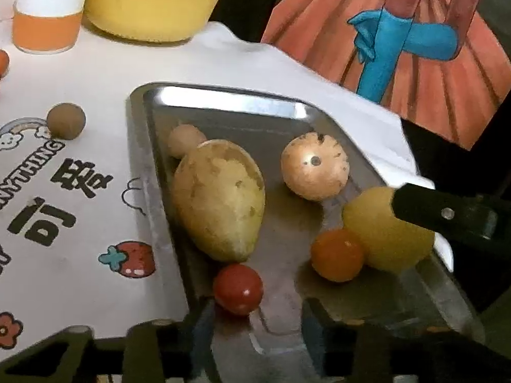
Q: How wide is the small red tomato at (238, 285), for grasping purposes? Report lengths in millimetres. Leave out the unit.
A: 25
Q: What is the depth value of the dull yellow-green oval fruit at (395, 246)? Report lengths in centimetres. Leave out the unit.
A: 22.7
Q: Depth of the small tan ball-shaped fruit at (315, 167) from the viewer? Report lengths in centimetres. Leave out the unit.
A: 26.8
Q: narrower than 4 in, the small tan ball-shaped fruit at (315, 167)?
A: Yes.
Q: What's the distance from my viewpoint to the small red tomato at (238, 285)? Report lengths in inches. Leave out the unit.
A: 7.3
